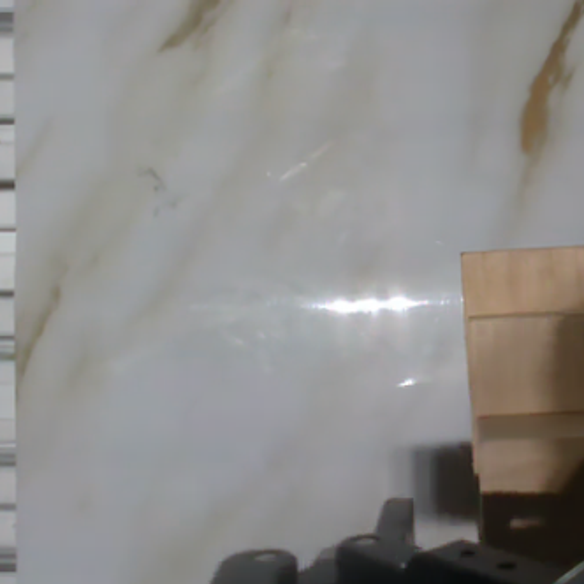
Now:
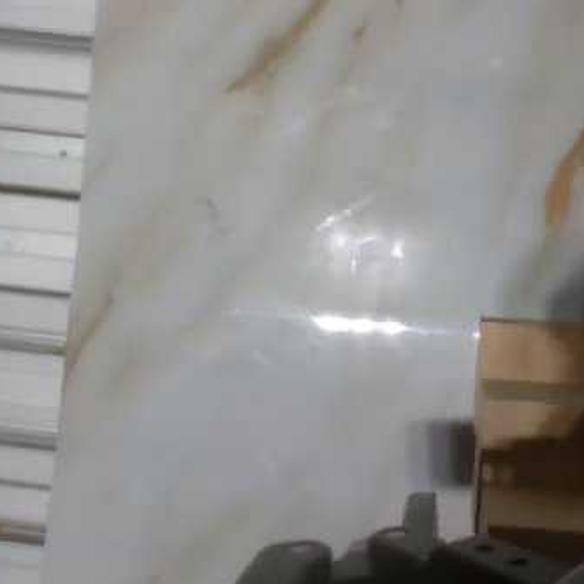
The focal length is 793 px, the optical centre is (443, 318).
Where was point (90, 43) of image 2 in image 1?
[11, 18]
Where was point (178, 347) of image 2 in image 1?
[137, 336]
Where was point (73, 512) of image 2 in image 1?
[43, 530]
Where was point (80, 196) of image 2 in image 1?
[14, 183]
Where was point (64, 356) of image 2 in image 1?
[14, 360]
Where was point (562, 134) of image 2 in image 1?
[530, 52]
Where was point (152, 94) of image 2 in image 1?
[80, 64]
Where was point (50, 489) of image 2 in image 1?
[15, 509]
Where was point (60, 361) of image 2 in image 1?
[11, 366]
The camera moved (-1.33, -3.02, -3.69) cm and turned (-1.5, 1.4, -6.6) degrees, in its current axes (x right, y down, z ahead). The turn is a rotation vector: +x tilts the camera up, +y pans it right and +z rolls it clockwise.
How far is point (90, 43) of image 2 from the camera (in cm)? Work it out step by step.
Same point in image 1: (11, 18)
Lens distortion: small
Without the rotation = (11, 18) rotated by (1.5, -1.4, 6.6) degrees = (20, -60)
Disparity in y = -60 - 43 = -103 px
Pixels from centre = -60 - 318 = -378 px
Depth = (focal length * move down - pixels from centre * move ahead) / disparity = (793 * (-3.02) - (-378) * (-3.69)) / (-103) = (-2394.86 - 1394.82) / (-103) = -3789.68 / (-103) = 36.8 cm
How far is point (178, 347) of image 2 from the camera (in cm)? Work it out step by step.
Same point in image 1: (137, 336)
Lens distortion: small
Without the rotation = (137, 336) rotated by (1.5, -1.4, 6.6) degrees = (116, 279)
Disparity in y = 279 - 347 = -68 px
Pixels from centre = 279 - 318 = -39 px
Depth = (focal length * move down - pixels from centre * move ahead) / disparity = (793 * (-3.02) - (-39) * (-3.69)) / (-68) = (-2394.86 - 143.91) / (-68) = -2538.77 / (-68) = 37.3 cm
